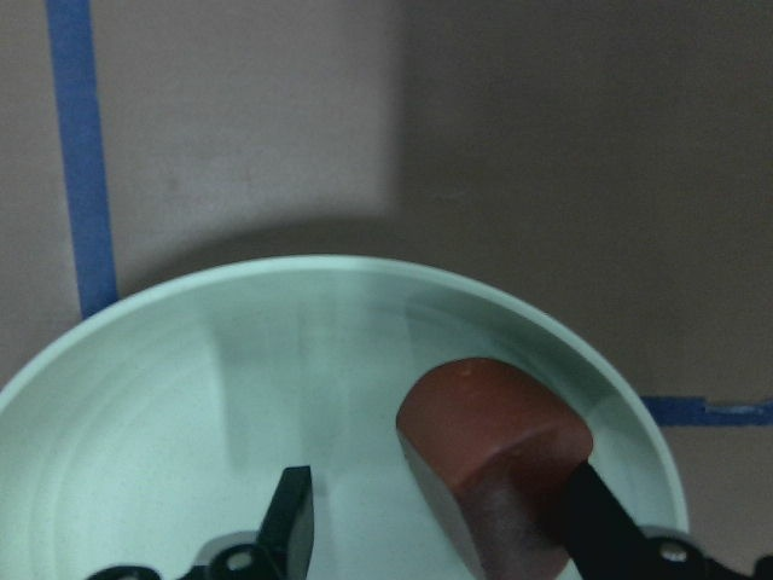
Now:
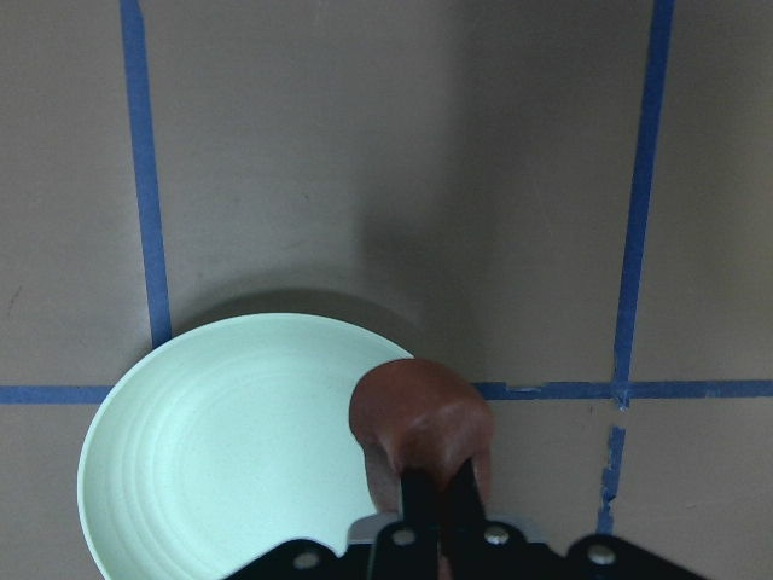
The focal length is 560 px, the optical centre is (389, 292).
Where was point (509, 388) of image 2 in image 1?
[709, 407]
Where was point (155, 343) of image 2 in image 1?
[86, 309]
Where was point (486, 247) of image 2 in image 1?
[712, 152]
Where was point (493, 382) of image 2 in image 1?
[686, 396]
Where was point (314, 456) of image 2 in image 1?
[373, 516]
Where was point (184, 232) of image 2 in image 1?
[147, 90]
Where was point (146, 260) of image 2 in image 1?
[71, 144]
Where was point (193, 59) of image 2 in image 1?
out of view
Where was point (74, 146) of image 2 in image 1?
out of view
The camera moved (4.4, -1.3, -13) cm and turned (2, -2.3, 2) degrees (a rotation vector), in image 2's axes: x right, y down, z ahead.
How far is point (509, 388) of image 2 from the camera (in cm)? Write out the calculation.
Same point in image 1: (709, 407)
Lens distortion: small
Corrected for the turn = (709, 407) rotated by (-2, 2.3, -2) degrees = (746, 419)
Disparity in x = 746 − 509 = 237 px
Pixels from centre = 746 − 389 = 357 px
Depth = (focal length × move right − pixels from centre × move ahead) ÷ disparity = (560 × 4.4 − 357 × (-13)) ÷ 237 = (2464 − (-4641)) ÷ 237 = 7105 ÷ 237 = 30.0 cm
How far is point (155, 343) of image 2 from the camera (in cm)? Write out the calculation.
Same point in image 1: (86, 309)
Lens distortion: small
Corrected for the turn = (86, 309) rotated by (-2, 2.3, -2) degrees = (115, 338)
Disparity in x = 115 − 155 = -40 px
Pixels from centre = 115 − 389 = -274 px
Depth = (focal length × move right − pixels from centre × move ahead) ÷ disparity = (560 × 4.4 − (-274) × (-13)) ÷ (-40) = (2464 − 3562) ÷ (-40) = -1098 ÷ (-40) = 27.4 cm
